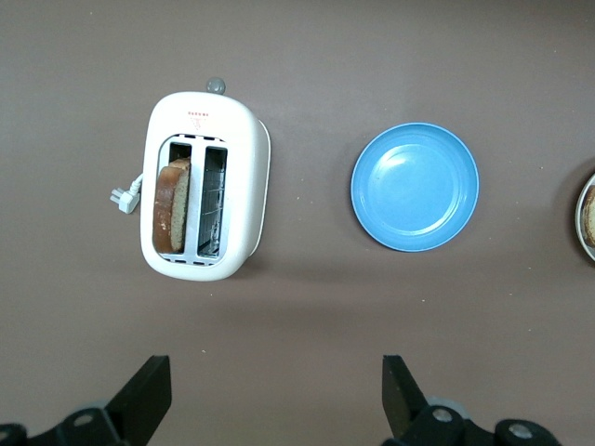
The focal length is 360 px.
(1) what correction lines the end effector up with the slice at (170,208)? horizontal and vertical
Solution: For a straight-on approach to the slice at (170,208), shift the end effector 12.5 cm to the left and 6.3 cm up.
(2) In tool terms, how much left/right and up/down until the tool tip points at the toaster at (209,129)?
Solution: To face the toaster head-on, the hand should translate 9.1 cm to the left and 14.9 cm up.
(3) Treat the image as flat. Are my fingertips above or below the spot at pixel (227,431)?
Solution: The fingertips appear above the spot at pixel (227,431) in the image.
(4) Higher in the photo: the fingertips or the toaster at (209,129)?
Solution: The toaster at (209,129) is higher in the photo.
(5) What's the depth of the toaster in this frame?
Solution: The depth at the toaster is 40.1 cm.
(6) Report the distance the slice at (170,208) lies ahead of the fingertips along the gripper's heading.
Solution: For the fingertips to be even with the slice at (170,208), the arm must advance 21.6 cm.
